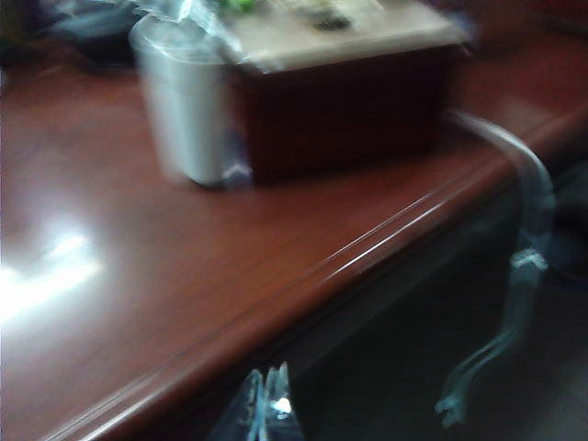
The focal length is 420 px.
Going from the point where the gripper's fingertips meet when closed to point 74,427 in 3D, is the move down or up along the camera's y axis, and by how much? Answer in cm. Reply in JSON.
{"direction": "down", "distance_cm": 5.6}

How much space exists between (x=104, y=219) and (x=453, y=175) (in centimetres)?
25.2

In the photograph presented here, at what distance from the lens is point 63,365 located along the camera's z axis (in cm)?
21.1

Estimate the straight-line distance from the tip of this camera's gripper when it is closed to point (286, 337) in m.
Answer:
0.14

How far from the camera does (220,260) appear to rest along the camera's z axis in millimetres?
258

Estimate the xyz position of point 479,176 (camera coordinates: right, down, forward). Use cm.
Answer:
(13.1, -3.1, 30.5)

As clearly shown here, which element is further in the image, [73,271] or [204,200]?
[204,200]

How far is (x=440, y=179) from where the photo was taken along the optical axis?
0.30m

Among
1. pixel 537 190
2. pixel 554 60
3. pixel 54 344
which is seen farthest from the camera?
pixel 554 60

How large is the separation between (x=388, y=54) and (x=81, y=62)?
16.14 inches

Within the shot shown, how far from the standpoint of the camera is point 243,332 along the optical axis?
0.22 metres

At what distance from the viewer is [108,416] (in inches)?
7.48

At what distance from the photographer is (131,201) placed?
309 millimetres

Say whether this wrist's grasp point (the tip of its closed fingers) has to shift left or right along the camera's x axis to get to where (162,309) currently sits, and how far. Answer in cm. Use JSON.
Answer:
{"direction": "left", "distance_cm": 6.7}

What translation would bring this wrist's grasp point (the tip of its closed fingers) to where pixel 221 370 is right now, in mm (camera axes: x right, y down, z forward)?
(-30, 39, 115)

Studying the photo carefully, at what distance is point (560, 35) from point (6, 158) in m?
0.60

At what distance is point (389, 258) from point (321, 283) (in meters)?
0.05

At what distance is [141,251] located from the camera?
0.881ft

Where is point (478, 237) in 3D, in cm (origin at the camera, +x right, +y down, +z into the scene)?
(13.9, 1.4, 32.5)

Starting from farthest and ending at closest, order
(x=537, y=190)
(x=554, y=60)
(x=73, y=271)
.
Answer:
(x=554, y=60), (x=537, y=190), (x=73, y=271)

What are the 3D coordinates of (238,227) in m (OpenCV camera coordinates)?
(-0.041, 0.006, 0.280)

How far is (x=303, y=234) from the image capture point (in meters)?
0.27

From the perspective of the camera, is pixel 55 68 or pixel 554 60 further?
pixel 55 68

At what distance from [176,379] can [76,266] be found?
11.1 cm

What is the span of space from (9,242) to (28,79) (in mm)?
321

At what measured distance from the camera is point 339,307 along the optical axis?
249 mm

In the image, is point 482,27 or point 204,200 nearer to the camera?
point 204,200
